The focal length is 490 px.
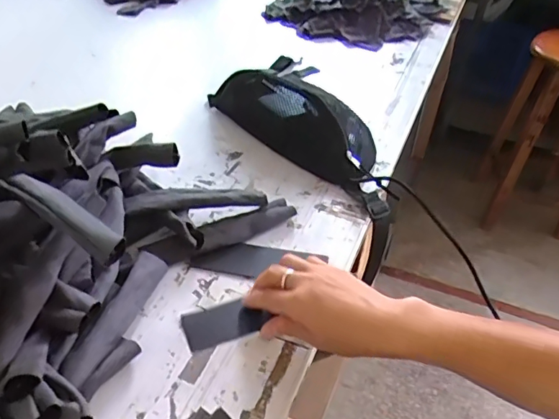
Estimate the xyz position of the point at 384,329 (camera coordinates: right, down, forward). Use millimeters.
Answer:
(89, 101, 416)

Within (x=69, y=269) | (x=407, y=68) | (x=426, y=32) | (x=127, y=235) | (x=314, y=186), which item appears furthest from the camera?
(x=426, y=32)

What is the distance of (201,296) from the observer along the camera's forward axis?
1.696ft

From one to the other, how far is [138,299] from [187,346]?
0.067 meters

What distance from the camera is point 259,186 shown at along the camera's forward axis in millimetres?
663

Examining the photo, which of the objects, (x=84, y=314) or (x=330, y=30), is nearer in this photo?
(x=84, y=314)

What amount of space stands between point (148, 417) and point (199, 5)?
3.397 feet

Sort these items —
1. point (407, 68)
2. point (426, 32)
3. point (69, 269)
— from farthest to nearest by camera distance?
point (426, 32) → point (407, 68) → point (69, 269)

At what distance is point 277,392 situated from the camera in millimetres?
440

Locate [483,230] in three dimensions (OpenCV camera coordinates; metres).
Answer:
(0.775, 0.078, 1.874)

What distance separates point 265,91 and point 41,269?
0.431 metres

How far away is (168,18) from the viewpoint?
1156 millimetres

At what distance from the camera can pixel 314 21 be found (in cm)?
104.0

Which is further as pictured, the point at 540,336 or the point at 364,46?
the point at 364,46

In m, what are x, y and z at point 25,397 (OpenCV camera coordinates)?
(-0.188, 0.139, 0.364)

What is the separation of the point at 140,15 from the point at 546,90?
1115mm

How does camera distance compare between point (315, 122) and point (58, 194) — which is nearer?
point (58, 194)

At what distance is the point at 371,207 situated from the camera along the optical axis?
62.2cm

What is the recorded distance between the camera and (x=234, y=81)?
30.17 inches

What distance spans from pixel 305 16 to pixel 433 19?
285 millimetres

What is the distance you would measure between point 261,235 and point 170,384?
199 millimetres

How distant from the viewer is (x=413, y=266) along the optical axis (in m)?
1.620

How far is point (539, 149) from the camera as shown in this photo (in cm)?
181.9
